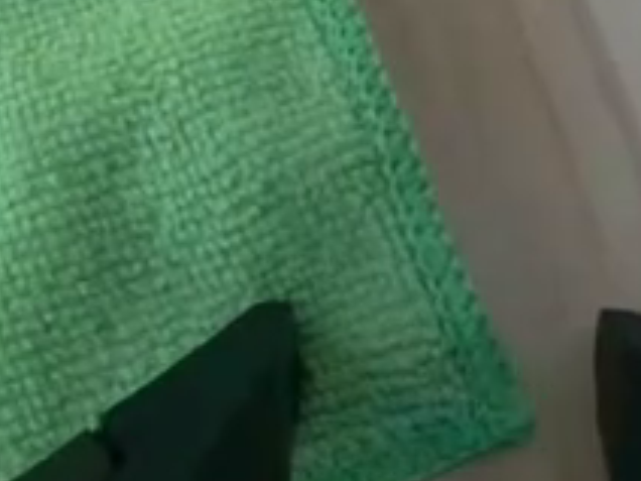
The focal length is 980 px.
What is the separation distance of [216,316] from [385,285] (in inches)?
0.71

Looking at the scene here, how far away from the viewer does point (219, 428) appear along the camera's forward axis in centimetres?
7.8

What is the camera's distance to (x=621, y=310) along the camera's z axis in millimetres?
101

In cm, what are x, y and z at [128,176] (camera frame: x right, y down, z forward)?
(-2.1, -0.7, 10.7)

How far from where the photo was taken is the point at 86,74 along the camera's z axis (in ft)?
0.36

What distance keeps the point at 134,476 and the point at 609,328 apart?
0.05m

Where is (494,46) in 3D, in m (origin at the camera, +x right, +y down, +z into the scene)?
(0.019, -0.022, 0.108)

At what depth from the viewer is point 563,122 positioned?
105mm

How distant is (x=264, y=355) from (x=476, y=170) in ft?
0.10

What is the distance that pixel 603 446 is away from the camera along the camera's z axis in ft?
0.33

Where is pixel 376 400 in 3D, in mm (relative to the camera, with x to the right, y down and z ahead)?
(6, 16, 100)

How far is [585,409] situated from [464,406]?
0.01 meters

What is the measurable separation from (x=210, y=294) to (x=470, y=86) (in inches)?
1.43

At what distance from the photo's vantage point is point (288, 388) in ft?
0.32

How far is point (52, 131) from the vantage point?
0.11 meters

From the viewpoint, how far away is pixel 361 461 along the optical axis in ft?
0.32

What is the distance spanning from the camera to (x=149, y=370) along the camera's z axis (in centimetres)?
10.3
